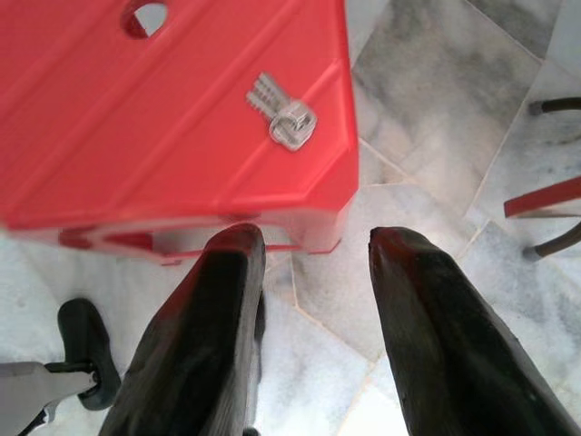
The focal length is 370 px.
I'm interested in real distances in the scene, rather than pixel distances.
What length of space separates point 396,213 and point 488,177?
183 millimetres

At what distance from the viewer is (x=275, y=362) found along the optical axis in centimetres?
63.6

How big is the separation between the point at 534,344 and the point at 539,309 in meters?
0.06

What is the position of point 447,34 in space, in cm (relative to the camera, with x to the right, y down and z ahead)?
(29.8, -33.8, 67.8)

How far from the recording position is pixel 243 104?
21.3 centimetres

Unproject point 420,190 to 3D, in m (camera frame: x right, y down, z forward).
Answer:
(0.239, -0.043, 0.658)

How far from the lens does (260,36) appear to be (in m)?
0.22

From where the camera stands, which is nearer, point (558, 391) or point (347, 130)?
point (347, 130)

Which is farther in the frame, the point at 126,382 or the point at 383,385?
the point at 383,385

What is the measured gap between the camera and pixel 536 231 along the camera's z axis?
0.65 m

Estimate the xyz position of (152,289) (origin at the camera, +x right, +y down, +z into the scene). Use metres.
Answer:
(-0.240, 0.132, 0.643)

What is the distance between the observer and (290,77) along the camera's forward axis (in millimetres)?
213

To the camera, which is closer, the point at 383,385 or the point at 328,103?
the point at 328,103

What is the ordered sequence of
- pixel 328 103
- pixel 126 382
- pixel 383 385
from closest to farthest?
pixel 126 382
pixel 328 103
pixel 383 385

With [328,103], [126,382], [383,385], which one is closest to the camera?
[126,382]

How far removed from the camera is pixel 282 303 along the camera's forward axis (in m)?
0.64

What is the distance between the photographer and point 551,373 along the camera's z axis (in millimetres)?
639

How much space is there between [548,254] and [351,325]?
354 mm

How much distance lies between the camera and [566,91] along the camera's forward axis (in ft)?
2.19

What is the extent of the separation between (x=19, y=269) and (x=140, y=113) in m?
0.61

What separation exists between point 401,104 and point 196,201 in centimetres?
56.3

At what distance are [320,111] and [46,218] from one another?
17.2cm

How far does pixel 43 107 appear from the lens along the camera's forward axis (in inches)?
8.63
